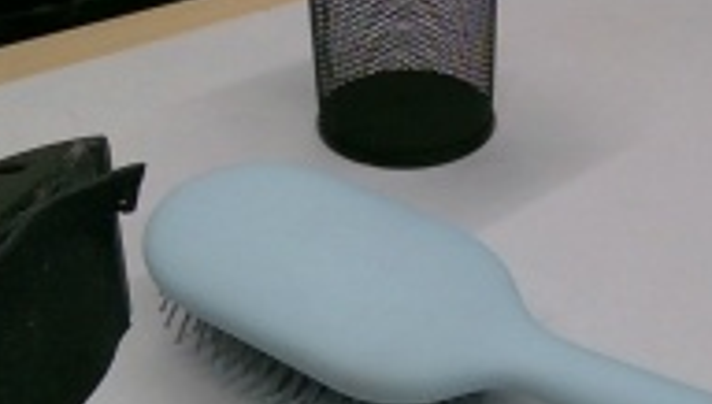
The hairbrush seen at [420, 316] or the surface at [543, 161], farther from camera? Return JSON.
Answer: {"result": "surface at [543, 161]"}
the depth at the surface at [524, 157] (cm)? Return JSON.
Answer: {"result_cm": 35.1}
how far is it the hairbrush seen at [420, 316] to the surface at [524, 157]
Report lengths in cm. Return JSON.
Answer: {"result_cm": 15.0}
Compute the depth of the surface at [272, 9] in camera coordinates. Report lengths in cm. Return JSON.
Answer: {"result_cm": 50.6}
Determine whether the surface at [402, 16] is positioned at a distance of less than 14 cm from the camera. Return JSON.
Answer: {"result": false}
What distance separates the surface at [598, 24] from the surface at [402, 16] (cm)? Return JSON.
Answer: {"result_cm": 20.4}
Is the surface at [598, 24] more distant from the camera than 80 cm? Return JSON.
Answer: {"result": false}
